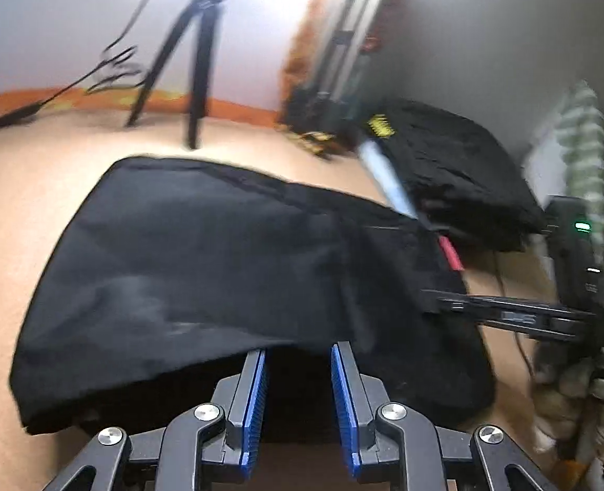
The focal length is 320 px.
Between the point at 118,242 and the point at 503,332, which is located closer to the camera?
the point at 118,242

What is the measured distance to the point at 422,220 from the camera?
33.4 cm

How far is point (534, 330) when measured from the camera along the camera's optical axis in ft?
0.516

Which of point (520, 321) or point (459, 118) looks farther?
point (459, 118)

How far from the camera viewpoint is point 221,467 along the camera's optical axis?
0.194 feet

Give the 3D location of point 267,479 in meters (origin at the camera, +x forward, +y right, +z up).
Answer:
(0.141, -0.019, -0.127)

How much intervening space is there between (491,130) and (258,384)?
0.635 meters

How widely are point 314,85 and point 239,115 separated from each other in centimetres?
10.1

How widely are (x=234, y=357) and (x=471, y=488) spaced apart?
8.7 centimetres

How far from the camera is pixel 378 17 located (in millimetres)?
306

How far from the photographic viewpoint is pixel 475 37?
15.63 inches

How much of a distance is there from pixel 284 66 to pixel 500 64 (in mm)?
395

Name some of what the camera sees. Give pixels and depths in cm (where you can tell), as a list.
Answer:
- leaning folded stand (343, 45): 32.9 cm
- black pants (212, 276)

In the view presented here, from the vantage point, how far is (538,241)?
1.667 feet

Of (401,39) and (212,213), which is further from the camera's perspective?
(401,39)

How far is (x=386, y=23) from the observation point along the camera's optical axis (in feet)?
1.071

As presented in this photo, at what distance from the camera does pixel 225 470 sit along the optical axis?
59 millimetres

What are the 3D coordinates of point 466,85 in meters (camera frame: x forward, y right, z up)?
(0.456, 0.284, 0.281)
